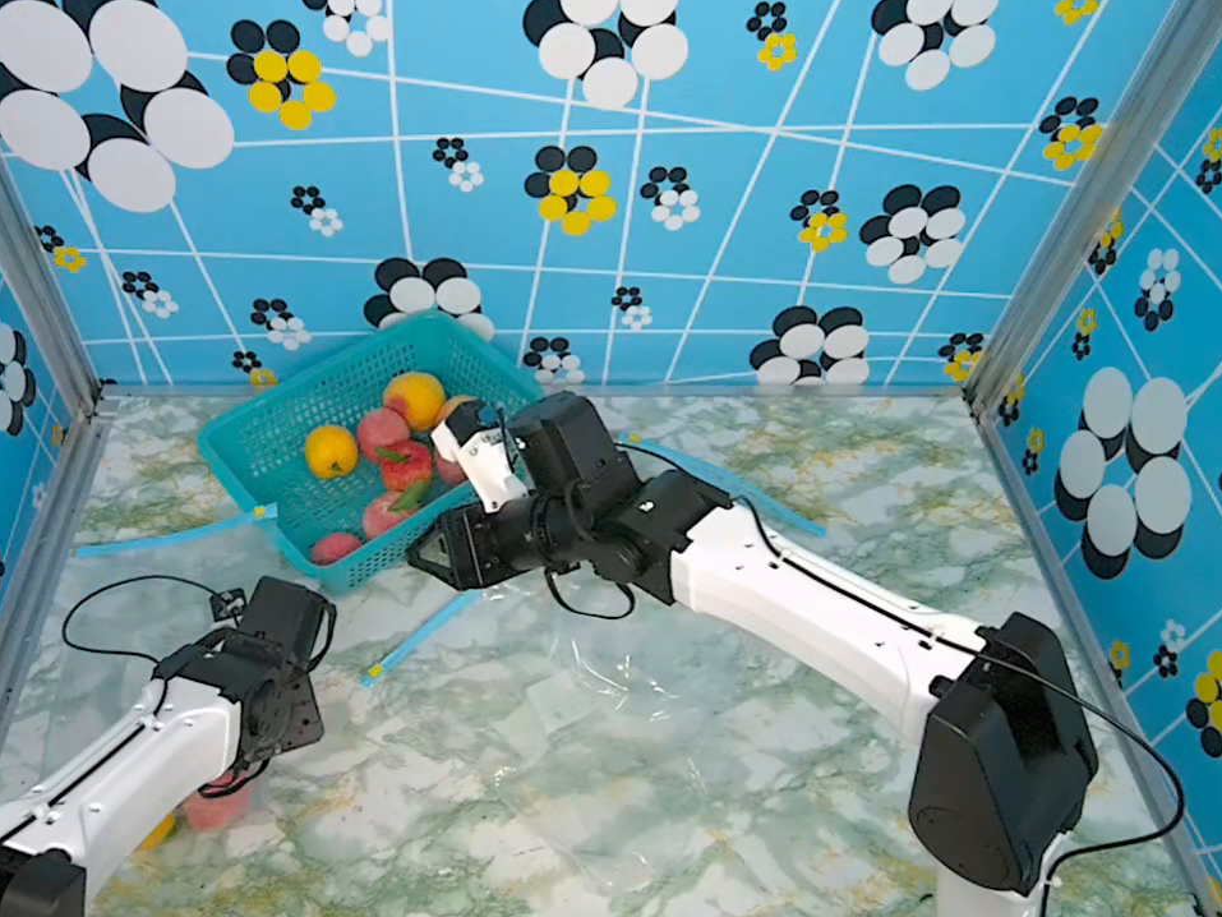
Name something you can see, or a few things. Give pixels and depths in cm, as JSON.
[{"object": "teal plastic mesh basket", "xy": [263, 445], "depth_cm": 110.4}, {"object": "yellow round peach", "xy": [332, 450], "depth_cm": 110.2}, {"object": "yellow red peach top", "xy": [414, 396], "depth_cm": 114.2}]
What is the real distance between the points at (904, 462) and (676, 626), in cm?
39.0
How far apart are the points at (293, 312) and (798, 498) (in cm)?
66.0
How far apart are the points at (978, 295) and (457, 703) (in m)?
0.79
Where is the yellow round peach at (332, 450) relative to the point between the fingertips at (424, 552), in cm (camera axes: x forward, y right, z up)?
27.1, -12.3, 9.8
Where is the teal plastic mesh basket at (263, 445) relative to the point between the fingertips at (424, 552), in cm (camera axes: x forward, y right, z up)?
27.3, -20.4, 10.4
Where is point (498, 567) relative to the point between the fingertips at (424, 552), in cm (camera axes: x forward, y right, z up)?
-8.1, 6.4, -0.6
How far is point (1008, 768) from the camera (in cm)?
47.6
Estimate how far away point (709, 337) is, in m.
1.22
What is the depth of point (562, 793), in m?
0.90
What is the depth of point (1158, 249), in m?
0.96
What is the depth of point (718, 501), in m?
0.62
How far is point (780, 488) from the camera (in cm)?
112.9
